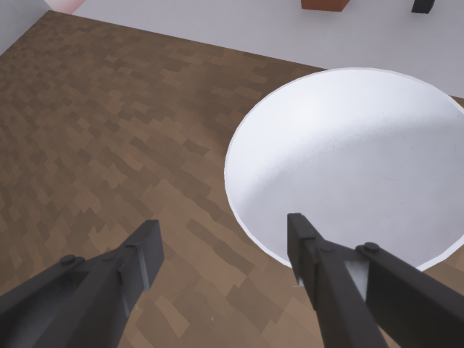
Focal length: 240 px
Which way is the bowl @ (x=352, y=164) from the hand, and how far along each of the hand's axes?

12.9 cm to the right / 0.7 cm up / 14.0 cm forward

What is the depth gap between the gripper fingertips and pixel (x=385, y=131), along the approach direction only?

13.5 cm

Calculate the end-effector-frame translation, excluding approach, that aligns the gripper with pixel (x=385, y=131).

15.3 cm to the right / 4.2 cm up

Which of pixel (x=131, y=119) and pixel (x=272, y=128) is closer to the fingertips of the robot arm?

Pixel (x=272, y=128)

